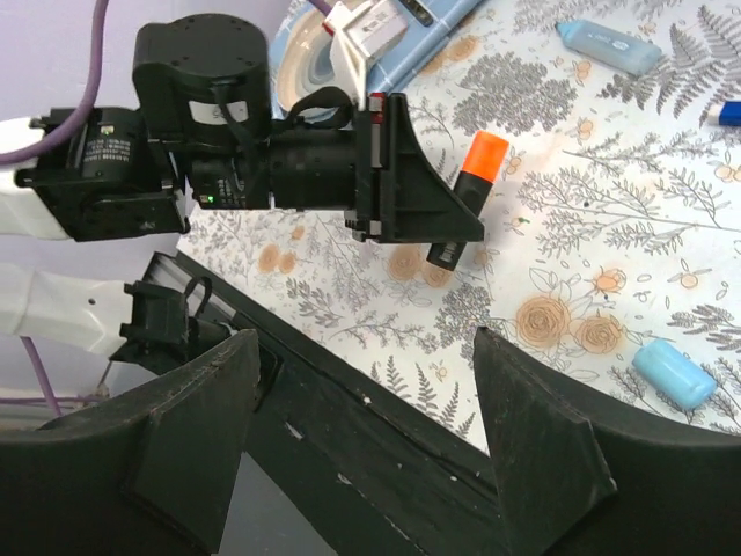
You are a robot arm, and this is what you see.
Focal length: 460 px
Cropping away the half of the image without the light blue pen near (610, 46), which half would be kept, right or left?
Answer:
Right.
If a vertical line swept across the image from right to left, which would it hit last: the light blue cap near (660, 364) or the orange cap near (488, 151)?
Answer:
The orange cap.
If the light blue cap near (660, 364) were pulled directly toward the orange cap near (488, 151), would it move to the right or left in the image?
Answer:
Left.
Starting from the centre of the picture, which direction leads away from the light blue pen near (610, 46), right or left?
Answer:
Left.
